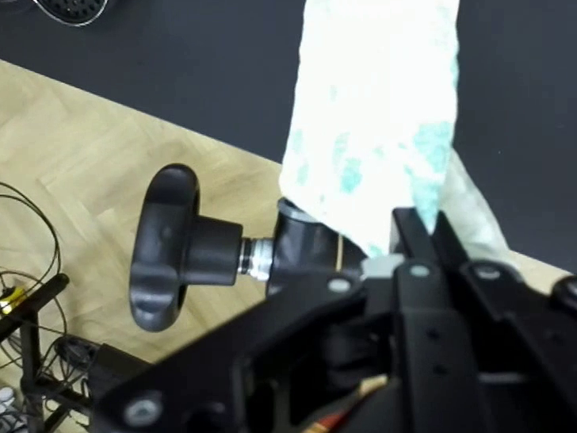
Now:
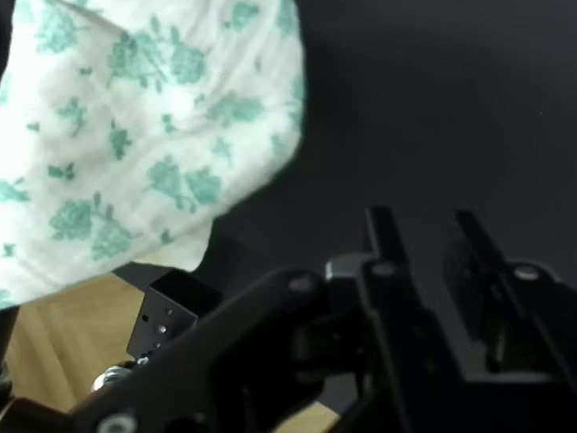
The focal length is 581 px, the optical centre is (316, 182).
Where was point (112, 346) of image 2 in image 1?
hidden
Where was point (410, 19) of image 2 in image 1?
out of view
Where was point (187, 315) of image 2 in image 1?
hidden
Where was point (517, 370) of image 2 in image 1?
on the gripper
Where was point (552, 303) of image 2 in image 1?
on the gripper
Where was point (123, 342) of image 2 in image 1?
hidden
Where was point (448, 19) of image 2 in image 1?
out of view
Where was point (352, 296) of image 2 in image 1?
on the gripper
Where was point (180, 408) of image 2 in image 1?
on the gripper
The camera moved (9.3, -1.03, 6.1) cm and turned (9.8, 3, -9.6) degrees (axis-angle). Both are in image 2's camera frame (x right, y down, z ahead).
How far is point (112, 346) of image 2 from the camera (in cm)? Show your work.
Same point in image 1: hidden, so can't triangulate
Depth: about 155.1 cm
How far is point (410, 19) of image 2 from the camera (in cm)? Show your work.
Same point in image 1: out of view, so can't triangulate
Depth: about 34.0 cm
